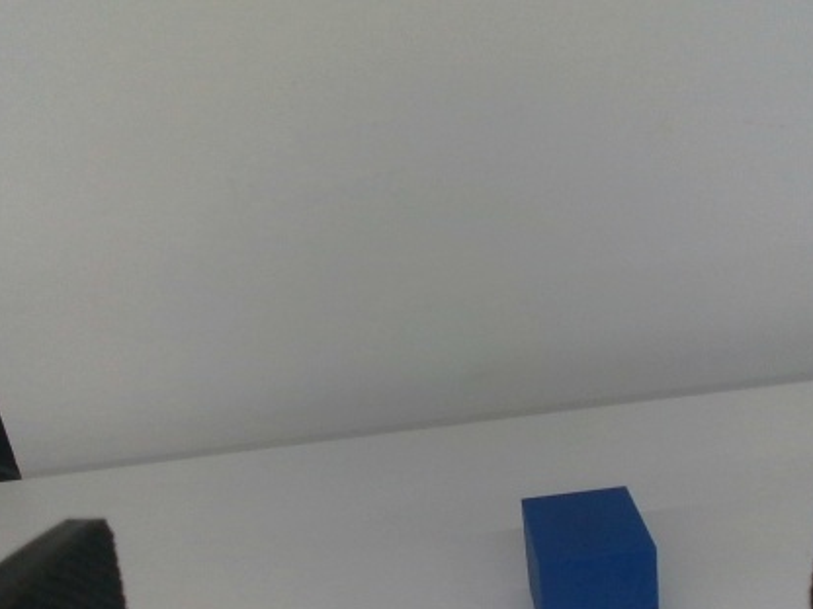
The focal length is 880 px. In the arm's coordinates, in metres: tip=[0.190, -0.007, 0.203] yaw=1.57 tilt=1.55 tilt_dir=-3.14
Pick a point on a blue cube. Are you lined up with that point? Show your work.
Blue cube: pixel (591, 543)
Going straight down, the gripper lands: below the image
Offset right in the image ~ 0.050 m
Offset up in the image ~ 0.214 m
Image right, in the arm's axes = (cos(yaw), sin(yaw)) = (cos(1.57), sin(1.57)) = (0.001, 1.000)
Image up, in the arm's axes = (-sin(yaw), cos(yaw)) = (-1.000, 0.001)
Move = offset right * image right + offset up * image up = 0.050 * (0.001, 1.000) + 0.214 * (-1.000, 0.001) = (-0.214, 0.050) m
Target = tip + move = (0.190, -0.007) + (-0.214, 0.050) = (-0.024, 0.043) m
Distance to move = sqrt((-0.214)**2 + 0.050**2) = 0.220 m
Lined up (within 0.02 m)? 0.220 >= 0.02, so no
